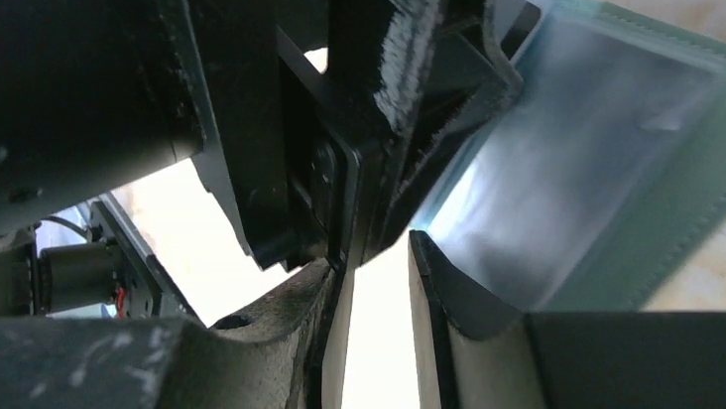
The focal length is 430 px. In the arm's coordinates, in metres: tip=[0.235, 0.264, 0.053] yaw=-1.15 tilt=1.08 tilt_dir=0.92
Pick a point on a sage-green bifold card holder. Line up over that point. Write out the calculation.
Sage-green bifold card holder: pixel (607, 163)
Spot straight below the gripper: (448, 224)
Gap right in the picture ≈ 0.069 m
Gap up in the picture ≈ 0.023 m
Picture right, in the arm's axes = (cos(yaw), sin(yaw)) = (cos(-1.15), sin(-1.15)) = (0.408, -0.913)
Picture up, in the arm's axes = (-sin(yaw), cos(yaw)) = (0.913, 0.408)
Move = gap right × picture right + gap up × picture up = 0.069 × (0.408, -0.913) + 0.023 × (0.913, 0.408) = (0.049, -0.054) m
New position = tip + move = (0.235, 0.264) + (0.049, -0.054) = (0.284, 0.210) m
Distance to move = √(0.049² + (-0.054)²) = 0.073 m
Lined up before the move (within 0.02 m)? 0.073 ≥ 0.02, so no
